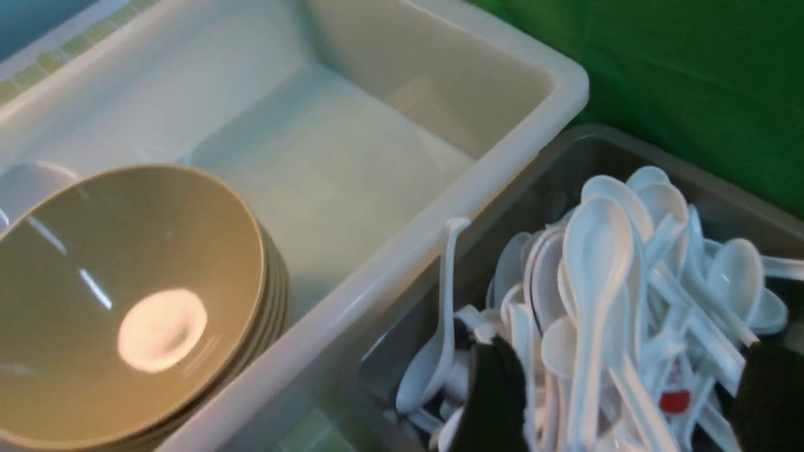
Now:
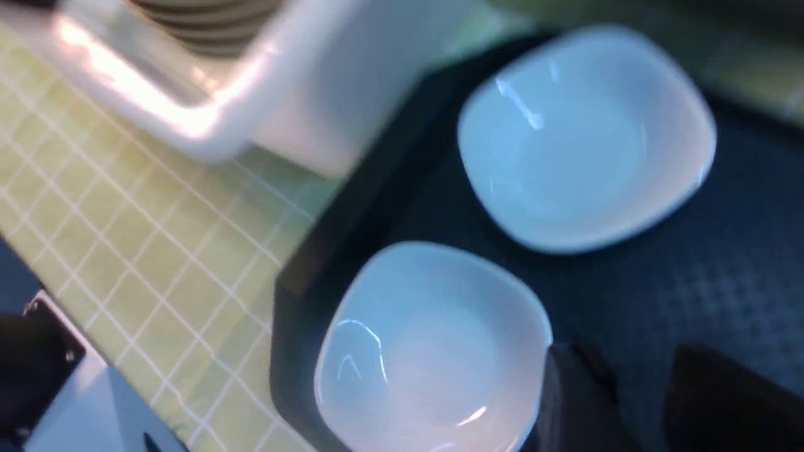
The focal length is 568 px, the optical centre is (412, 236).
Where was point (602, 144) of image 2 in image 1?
out of view
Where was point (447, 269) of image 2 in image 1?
out of view
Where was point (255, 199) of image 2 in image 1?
out of view
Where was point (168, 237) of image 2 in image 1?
out of view
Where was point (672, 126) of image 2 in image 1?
out of view
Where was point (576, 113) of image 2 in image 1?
out of view
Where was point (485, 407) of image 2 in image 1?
out of view
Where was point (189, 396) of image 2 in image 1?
out of view
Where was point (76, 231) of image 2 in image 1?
out of view
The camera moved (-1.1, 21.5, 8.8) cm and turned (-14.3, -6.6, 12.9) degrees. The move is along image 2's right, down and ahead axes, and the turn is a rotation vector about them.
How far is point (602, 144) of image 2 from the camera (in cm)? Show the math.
Same point in image 1: out of view, so can't triangulate
Depth by eye: about 31.6 cm
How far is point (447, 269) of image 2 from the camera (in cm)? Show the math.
Same point in image 1: out of view, so can't triangulate
Depth by eye: about 31.7 cm
